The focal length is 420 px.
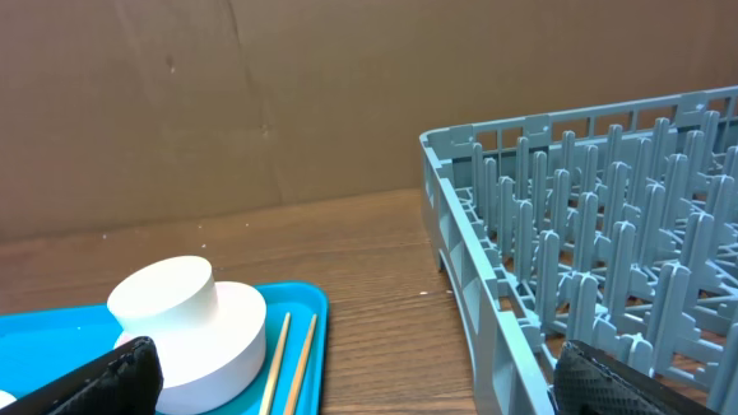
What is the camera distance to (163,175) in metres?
0.62

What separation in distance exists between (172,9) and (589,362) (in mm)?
597

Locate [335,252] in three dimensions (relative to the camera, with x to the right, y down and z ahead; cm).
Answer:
(-4.0, 5.4, 49.3)

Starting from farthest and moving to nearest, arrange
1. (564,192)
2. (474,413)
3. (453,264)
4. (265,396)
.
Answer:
1. (564,192)
2. (453,264)
3. (265,396)
4. (474,413)

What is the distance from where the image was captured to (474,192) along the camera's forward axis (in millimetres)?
508

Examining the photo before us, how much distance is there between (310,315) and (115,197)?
1.429 feet

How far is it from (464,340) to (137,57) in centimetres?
53.7

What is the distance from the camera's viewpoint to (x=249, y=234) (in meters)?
0.57

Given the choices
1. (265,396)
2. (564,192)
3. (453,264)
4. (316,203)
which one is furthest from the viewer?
(316,203)

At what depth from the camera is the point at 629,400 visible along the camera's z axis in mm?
71

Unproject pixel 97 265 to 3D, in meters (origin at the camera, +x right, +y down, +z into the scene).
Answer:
(-0.371, 0.079, 0.549)

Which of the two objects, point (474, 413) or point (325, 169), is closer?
point (474, 413)

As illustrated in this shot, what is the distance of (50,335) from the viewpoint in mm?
418

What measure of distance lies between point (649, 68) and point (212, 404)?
0.65m

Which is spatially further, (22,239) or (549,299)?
(22,239)

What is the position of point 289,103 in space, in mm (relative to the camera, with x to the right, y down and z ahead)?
(-111, -145, 574)

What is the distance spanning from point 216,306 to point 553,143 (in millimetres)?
446

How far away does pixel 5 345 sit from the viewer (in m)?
0.41

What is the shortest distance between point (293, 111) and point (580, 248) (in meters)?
0.40

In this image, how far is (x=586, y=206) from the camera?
32.7 cm

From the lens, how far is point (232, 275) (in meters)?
0.48

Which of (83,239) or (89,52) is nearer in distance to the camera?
(89,52)

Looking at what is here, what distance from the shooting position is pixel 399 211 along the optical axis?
56.9cm
